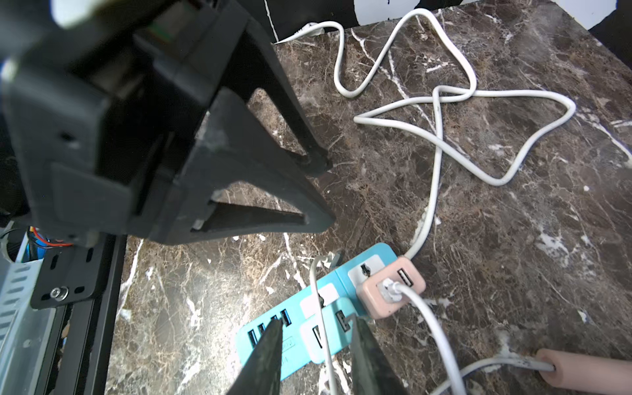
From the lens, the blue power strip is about 7.6 inches away.
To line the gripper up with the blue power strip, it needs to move 0.7 inches left.
